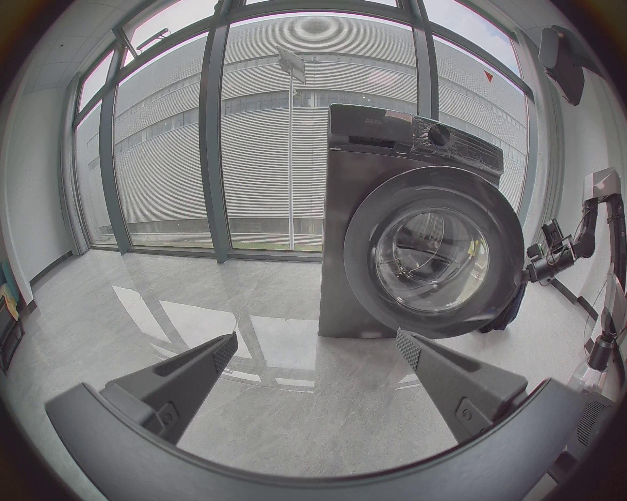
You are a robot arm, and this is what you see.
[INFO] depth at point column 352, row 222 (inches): 16.7
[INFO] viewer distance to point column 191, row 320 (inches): 28.4
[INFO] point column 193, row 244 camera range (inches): 53.1
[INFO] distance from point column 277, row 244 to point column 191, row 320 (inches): 32.0
